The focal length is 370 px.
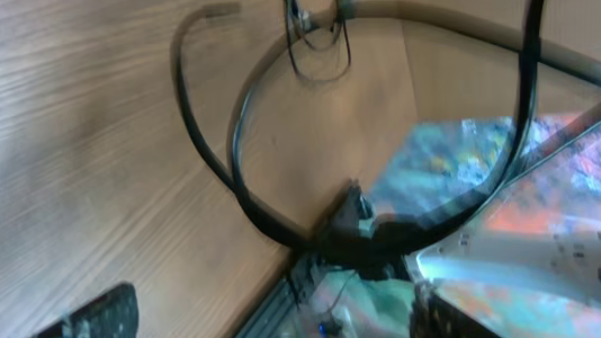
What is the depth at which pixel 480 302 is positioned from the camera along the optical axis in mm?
1227

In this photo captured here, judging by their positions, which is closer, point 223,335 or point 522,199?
point 223,335

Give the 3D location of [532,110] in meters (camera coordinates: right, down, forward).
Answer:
(0.531, -0.132, 0.866)

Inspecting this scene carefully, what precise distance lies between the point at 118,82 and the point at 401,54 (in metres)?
0.719

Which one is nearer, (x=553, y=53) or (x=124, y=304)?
(x=124, y=304)

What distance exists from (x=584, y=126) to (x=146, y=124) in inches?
35.92

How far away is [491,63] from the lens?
2.811 ft

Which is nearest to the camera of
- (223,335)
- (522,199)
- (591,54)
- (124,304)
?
(124,304)

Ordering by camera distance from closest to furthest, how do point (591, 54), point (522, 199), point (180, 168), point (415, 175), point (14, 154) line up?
point (14, 154) < point (180, 168) < point (591, 54) < point (522, 199) < point (415, 175)

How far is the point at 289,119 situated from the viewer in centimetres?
54.9

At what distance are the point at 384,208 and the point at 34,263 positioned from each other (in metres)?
1.105

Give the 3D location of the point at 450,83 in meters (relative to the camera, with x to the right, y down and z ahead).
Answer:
(0.368, -0.209, 0.924)

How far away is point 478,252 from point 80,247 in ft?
1.331

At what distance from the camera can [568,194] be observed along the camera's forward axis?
3.042 ft

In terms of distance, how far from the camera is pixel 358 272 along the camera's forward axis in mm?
484

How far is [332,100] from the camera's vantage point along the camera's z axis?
644 mm

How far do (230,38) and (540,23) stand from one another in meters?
0.675

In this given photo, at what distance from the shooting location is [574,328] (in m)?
1.087

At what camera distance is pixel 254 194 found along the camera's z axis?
488mm

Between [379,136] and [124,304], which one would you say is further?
[379,136]

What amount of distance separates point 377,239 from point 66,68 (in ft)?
1.311

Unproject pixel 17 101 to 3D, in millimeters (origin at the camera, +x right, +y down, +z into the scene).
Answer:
(-220, -52, 270)

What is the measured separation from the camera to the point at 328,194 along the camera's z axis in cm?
63.7
